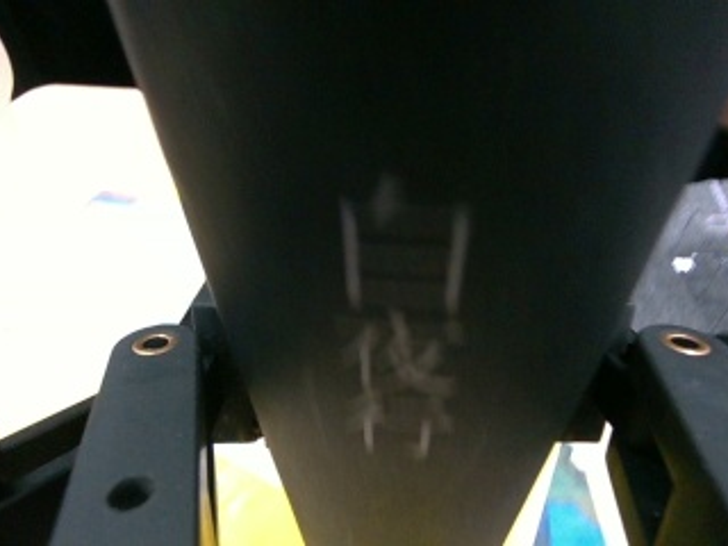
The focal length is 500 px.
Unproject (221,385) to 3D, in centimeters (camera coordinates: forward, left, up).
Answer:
(8.3, 2.4, -1.9)

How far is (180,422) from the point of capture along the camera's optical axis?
0.197 ft

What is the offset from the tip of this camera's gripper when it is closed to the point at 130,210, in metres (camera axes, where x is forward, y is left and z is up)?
(0.261, 0.186, 0.050)

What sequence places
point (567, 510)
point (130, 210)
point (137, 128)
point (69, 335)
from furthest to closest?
1. point (137, 128)
2. point (130, 210)
3. point (69, 335)
4. point (567, 510)

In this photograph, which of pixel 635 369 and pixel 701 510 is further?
pixel 635 369

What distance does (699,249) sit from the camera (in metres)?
1.279

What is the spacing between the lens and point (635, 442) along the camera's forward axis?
74 mm

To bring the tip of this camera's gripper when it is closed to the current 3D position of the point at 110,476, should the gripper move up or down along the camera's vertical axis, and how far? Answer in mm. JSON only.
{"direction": "down", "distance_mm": 20}

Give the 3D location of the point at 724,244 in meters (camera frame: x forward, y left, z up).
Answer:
(1.283, -0.930, 0.074)

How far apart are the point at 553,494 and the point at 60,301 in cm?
29.3

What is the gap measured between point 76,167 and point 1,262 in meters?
0.126

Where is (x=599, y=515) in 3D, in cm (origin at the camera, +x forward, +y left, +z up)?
(17.3, -8.2, -8.5)

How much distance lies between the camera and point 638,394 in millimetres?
72

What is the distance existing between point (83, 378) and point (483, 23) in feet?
0.934

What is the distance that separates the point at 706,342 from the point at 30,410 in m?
0.286

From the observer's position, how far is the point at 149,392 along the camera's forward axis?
6.5 cm

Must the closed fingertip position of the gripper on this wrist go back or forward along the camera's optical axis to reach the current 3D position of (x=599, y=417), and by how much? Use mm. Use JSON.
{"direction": "back", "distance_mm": 27}

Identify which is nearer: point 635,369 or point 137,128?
point 635,369

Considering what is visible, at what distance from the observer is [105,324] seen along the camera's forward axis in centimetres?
28.8

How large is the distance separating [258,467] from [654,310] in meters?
1.180

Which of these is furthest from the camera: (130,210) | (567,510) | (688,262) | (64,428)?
(688,262)

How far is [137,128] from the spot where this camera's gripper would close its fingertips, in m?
0.452

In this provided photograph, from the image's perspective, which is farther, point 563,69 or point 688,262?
point 688,262

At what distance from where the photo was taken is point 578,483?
180 millimetres

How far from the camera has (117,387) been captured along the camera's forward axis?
6.6cm

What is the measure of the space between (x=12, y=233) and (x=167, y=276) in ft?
0.458

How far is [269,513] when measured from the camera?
7.06 inches
